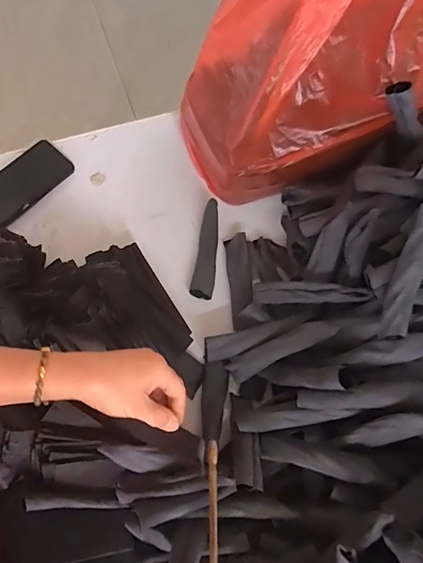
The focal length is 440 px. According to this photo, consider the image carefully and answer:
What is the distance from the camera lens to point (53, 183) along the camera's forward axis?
706 millimetres

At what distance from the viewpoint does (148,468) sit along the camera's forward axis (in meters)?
0.517

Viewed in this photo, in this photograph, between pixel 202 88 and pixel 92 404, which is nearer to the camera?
pixel 92 404

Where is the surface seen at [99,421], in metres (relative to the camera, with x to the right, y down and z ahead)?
(-0.139, 0.172, 0.512)

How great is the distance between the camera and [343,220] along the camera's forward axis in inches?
23.64

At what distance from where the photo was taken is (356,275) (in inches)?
24.07

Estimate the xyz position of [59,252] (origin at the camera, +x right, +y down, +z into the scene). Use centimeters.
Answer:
(-23.5, -4.2, 65.6)

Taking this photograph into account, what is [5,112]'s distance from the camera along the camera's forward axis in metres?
1.847

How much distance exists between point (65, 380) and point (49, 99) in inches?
71.84

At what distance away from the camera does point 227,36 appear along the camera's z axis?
616mm

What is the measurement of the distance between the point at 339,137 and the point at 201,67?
0.716 feet

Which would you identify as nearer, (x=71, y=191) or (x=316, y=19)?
(x=316, y=19)

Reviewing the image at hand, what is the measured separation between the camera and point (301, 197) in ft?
2.244

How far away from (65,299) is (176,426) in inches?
8.46

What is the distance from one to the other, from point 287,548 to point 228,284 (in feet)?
1.177

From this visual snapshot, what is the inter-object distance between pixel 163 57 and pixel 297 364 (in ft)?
5.918

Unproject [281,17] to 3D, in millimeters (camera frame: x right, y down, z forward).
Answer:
(78, -314, 585)

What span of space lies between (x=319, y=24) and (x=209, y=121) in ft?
0.628

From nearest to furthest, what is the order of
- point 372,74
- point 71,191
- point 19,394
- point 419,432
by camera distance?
1. point 19,394
2. point 419,432
3. point 372,74
4. point 71,191

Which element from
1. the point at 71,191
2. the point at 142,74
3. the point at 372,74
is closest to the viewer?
the point at 372,74

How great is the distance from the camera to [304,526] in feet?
1.757

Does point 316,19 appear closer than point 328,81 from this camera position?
Yes

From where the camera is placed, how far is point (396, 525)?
0.432m
